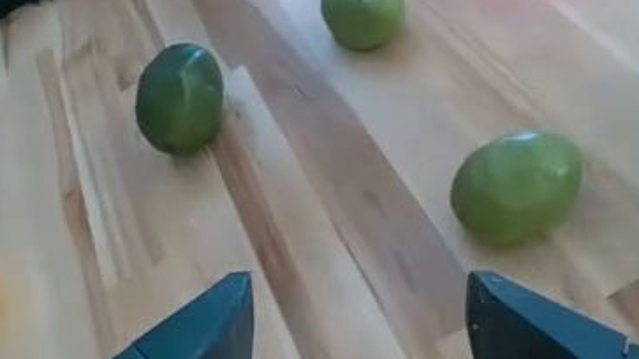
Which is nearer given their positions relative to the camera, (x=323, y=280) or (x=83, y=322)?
(x=323, y=280)

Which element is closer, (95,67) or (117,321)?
(117,321)

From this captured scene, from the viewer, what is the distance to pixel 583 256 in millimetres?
257

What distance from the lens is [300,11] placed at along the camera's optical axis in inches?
16.01

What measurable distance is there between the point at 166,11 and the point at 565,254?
0.35m

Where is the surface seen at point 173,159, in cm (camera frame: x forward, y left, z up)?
(36.2, 9.3, 1.3)

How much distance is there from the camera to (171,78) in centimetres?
33.1

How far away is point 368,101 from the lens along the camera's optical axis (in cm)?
34.3

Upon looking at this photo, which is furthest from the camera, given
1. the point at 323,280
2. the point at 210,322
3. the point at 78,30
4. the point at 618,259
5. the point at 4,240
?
the point at 78,30

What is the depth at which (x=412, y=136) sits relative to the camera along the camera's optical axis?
32.0cm

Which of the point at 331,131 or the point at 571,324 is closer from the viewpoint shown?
the point at 571,324

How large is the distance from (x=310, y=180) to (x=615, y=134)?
0.522ft

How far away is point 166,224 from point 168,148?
0.147 feet

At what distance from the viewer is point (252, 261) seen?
0.30 metres

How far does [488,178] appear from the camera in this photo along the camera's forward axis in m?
0.25

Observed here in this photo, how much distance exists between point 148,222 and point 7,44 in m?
0.27

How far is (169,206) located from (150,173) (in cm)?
3.3

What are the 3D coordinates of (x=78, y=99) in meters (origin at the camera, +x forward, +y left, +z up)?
(0.424, 0.179, 0.059)

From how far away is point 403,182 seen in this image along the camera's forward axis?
30.6 cm

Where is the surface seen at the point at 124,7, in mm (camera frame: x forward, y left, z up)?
(474, 161, 142)

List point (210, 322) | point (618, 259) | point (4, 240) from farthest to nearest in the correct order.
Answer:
point (4, 240)
point (618, 259)
point (210, 322)

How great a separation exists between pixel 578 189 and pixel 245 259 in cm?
16.8

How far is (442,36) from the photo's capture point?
35.5 cm
